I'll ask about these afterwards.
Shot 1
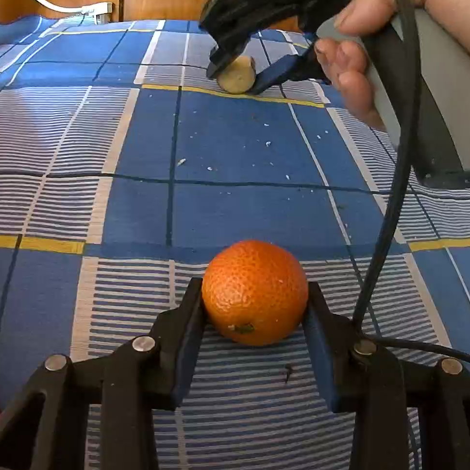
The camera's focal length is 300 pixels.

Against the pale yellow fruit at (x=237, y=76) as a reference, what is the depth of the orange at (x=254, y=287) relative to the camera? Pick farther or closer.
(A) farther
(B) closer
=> B
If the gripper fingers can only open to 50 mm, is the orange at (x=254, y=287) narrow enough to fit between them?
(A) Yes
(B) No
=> A
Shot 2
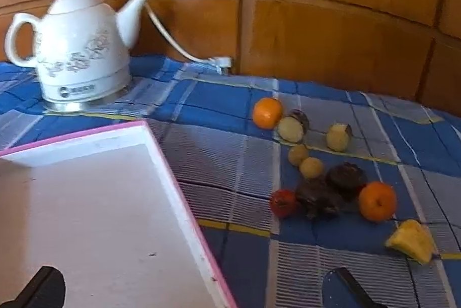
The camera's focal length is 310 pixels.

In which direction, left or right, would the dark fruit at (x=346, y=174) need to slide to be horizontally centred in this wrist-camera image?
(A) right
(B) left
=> B
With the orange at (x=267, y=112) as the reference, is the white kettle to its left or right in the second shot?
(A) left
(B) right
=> A
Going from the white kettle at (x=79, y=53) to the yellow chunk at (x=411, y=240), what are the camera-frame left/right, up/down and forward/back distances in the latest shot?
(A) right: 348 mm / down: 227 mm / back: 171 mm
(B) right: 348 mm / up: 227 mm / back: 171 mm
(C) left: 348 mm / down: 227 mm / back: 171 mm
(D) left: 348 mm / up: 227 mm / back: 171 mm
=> A
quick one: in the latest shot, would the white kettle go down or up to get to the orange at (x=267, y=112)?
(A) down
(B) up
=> A
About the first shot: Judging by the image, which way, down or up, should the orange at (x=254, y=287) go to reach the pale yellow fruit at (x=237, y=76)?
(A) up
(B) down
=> A
